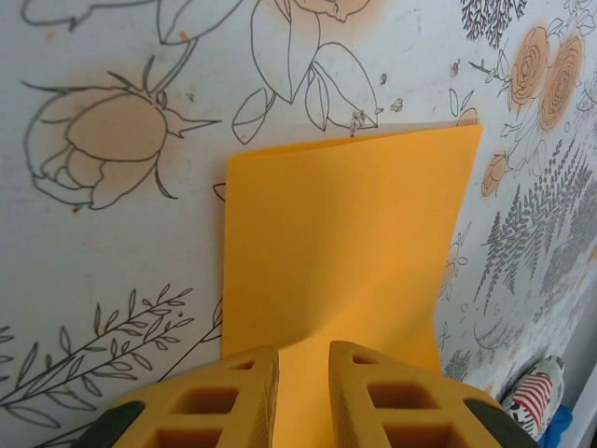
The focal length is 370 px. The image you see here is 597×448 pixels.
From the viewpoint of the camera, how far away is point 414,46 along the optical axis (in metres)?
0.087

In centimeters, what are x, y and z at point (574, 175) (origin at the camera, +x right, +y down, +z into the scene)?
(17.5, -3.0, 22.7)

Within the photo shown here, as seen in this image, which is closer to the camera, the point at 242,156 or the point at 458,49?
the point at 242,156

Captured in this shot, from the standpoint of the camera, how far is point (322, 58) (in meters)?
0.071

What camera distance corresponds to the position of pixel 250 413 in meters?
0.061

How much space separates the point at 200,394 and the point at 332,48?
73 millimetres

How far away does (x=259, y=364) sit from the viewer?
78mm

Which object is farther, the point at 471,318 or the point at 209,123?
the point at 471,318

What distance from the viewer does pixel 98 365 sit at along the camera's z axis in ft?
0.206

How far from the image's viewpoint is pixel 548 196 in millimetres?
207

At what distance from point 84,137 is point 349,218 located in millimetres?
60

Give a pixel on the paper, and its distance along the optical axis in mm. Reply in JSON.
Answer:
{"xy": [344, 243], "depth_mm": 93}

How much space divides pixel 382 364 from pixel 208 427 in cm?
3.7

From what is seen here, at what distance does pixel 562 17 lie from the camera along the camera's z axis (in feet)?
0.443

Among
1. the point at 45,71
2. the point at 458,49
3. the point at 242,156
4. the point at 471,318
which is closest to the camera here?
the point at 45,71

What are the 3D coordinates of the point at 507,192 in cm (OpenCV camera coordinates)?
(9.5, -1.4, 16.2)

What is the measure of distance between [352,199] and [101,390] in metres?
0.065

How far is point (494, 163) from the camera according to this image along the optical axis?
142 millimetres
